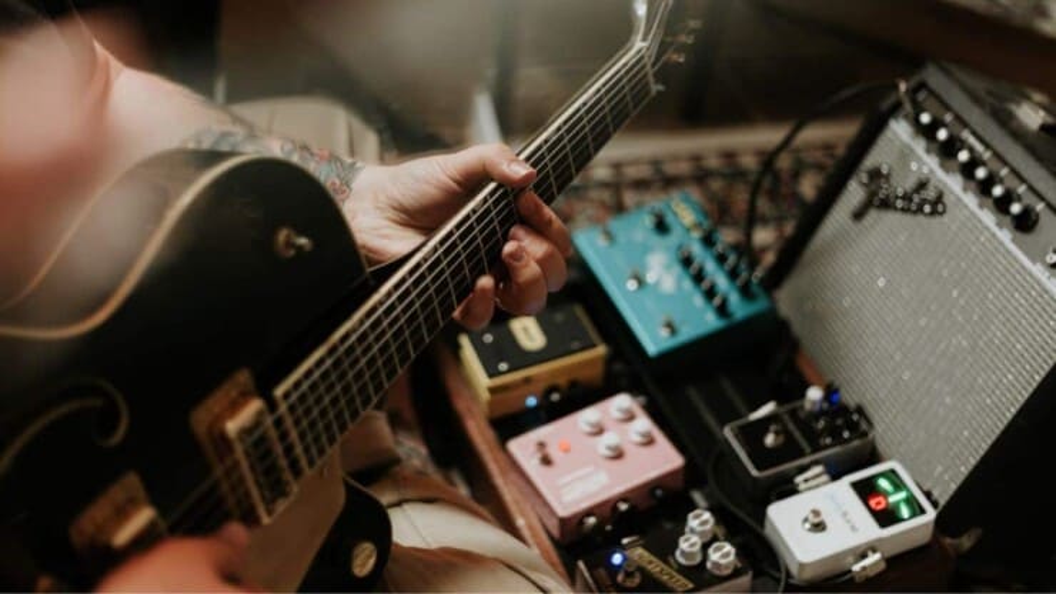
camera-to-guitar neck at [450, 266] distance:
1.35 m
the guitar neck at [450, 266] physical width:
0.05 m
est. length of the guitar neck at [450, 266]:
0.42 m
